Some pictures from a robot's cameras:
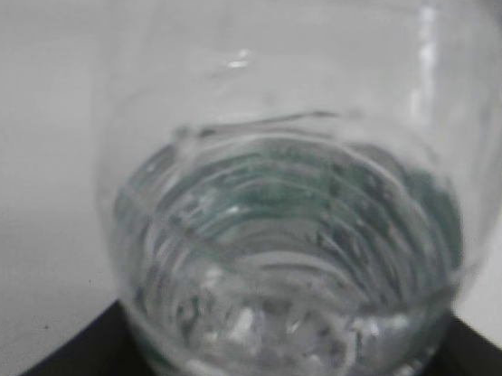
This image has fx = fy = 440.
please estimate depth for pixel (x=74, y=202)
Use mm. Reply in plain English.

190 millimeters.

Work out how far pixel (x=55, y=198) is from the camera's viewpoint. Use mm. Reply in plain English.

About 191 millimeters.

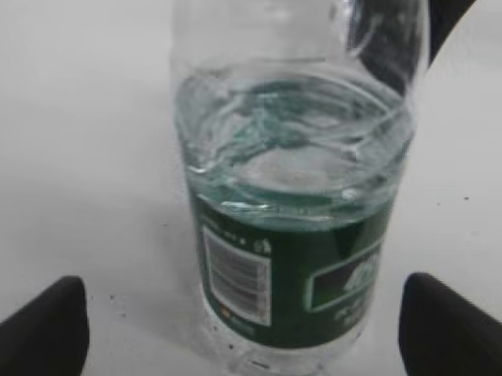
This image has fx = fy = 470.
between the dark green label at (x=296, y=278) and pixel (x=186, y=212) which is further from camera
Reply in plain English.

It's pixel (x=186, y=212).

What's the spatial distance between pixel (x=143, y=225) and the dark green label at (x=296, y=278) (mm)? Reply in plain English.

Straight line: 113 millimeters.

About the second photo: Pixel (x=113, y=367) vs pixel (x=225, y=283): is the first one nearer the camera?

no

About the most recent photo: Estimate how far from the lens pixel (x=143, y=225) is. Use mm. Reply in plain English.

211 millimeters.

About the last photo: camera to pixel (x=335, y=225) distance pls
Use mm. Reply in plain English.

Depth: 105 millimeters.

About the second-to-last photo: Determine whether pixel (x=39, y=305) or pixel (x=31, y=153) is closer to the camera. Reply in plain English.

That would be pixel (x=39, y=305).

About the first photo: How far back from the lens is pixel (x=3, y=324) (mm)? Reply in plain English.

150 millimeters from the camera.

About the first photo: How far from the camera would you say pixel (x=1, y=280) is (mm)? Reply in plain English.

Roughly 162 millimeters from the viewpoint.

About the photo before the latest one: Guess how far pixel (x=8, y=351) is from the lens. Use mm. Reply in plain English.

Roughly 144 millimeters.

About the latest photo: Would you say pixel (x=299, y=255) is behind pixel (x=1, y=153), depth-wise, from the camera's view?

no

